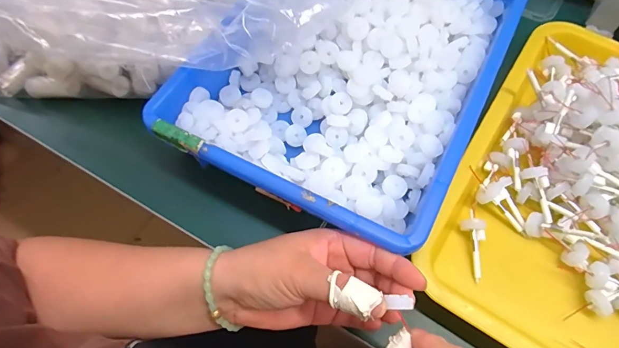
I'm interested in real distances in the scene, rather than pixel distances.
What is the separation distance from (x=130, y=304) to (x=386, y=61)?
1.004 ft

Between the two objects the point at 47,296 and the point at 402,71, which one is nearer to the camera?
the point at 47,296

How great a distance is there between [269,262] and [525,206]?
0.234m

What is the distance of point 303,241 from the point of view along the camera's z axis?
27.1cm

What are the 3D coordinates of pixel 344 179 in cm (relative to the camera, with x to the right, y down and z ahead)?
(3.0, 0.5, 31.4)

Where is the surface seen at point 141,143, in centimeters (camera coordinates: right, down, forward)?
(-16.4, -3.0, 37.2)

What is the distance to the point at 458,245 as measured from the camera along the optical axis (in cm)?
31.4

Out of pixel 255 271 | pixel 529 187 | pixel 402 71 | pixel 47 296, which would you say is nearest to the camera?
pixel 255 271

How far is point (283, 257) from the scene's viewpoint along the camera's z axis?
0.834 ft

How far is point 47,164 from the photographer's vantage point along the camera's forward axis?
3.931 ft

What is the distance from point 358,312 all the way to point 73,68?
339 mm

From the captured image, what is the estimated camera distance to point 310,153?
12.80 inches

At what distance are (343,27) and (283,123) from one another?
114 millimetres

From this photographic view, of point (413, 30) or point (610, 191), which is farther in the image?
point (413, 30)

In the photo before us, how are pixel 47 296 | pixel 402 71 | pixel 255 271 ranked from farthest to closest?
pixel 402 71, pixel 47 296, pixel 255 271

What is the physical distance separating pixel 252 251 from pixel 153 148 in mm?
172

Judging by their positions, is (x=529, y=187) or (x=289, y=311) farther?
(x=529, y=187)

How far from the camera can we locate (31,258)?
0.305 metres

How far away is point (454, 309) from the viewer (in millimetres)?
264

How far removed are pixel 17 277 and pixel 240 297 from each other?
0.554ft

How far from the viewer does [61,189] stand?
1.186 meters

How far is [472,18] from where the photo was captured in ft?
1.228

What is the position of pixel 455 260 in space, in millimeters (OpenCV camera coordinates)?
(123, 73, 309)
